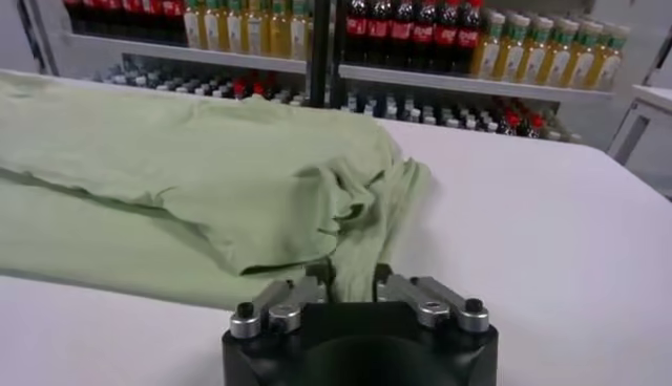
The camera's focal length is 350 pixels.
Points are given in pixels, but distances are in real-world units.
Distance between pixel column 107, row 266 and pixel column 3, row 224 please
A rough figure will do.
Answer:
around 0.10 metres
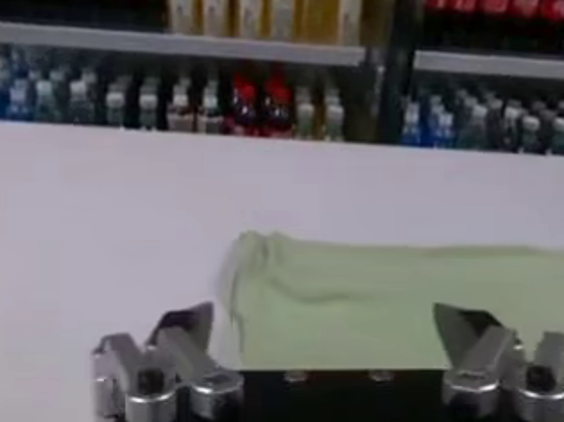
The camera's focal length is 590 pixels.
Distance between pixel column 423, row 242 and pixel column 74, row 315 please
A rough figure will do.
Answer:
around 0.27 metres
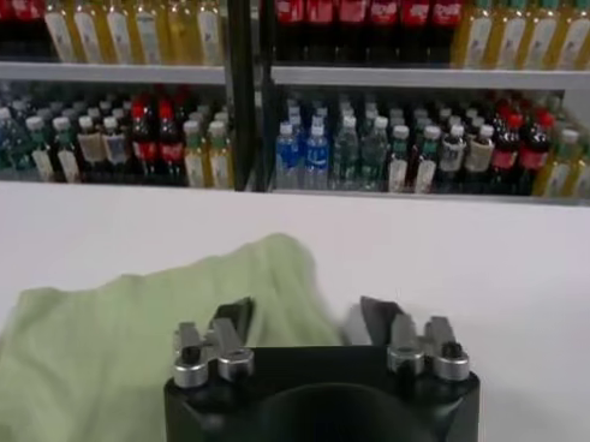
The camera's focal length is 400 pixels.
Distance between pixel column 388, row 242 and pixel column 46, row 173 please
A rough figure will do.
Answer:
around 1.16 metres
